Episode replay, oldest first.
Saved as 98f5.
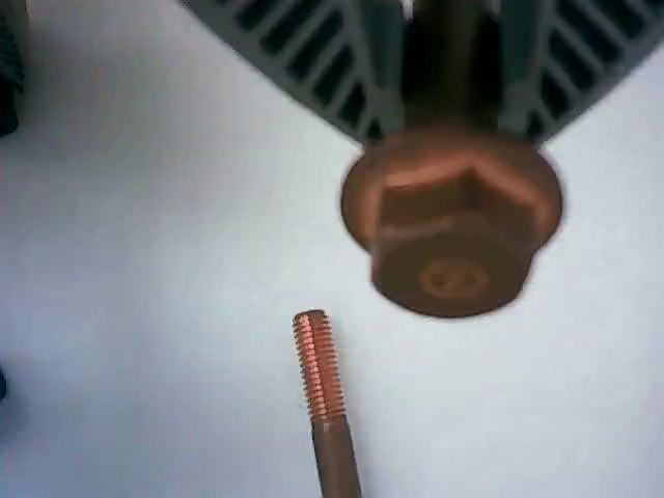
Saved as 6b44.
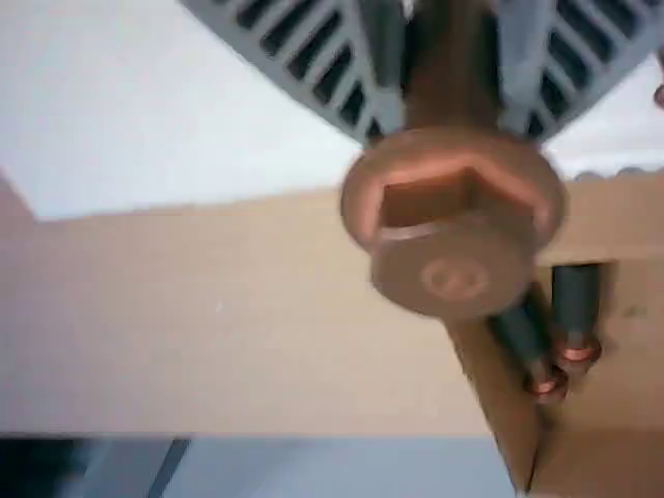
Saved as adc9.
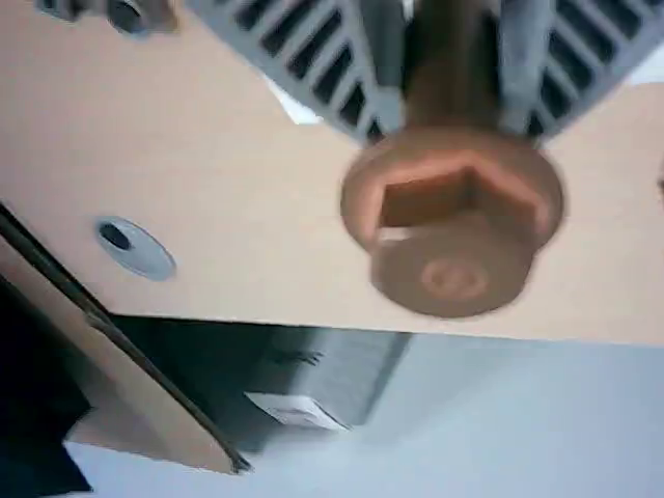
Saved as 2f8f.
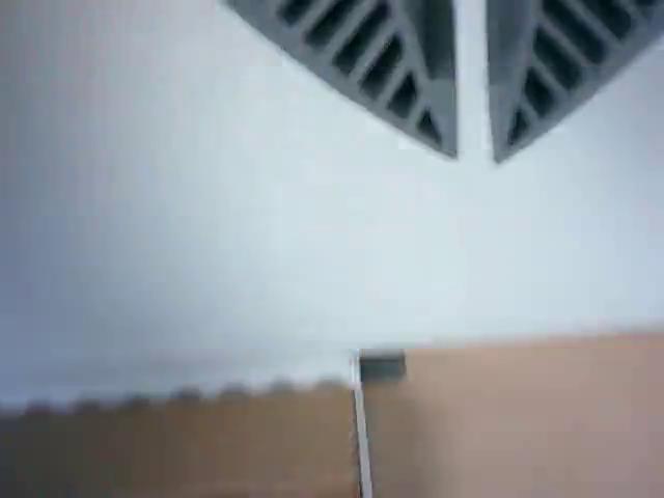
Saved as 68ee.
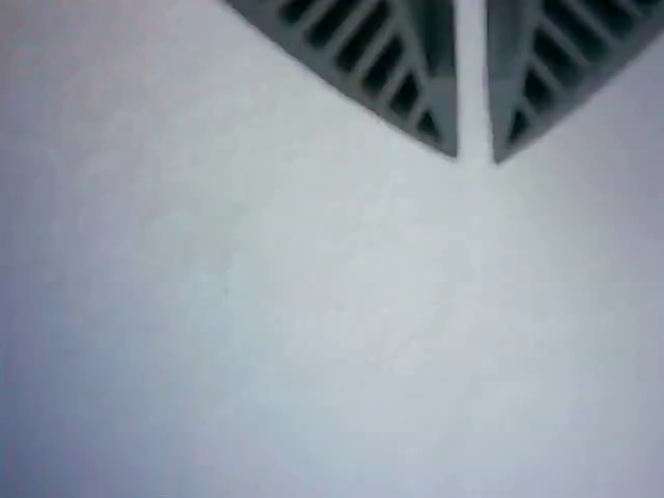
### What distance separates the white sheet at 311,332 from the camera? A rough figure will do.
Approximately 22 cm.

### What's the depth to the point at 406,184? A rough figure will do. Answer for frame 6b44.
Approximately 7 cm.

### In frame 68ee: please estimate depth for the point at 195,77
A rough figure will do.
Approximately 26 cm.

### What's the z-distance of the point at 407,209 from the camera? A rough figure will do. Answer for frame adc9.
Approximately 7 cm.

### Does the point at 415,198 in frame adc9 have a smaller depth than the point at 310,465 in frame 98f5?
Yes.

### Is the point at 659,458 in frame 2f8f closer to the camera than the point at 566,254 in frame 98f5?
Yes.

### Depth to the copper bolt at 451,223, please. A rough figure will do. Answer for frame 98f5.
Approximately 6 cm.

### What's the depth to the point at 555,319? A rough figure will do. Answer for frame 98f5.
Approximately 28 cm.

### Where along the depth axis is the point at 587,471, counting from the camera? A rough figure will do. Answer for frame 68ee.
Approximately 20 cm.

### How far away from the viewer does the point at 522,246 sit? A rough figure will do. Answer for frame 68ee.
Approximately 23 cm.

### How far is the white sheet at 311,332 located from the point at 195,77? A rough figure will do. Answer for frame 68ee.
Approximately 15 cm.

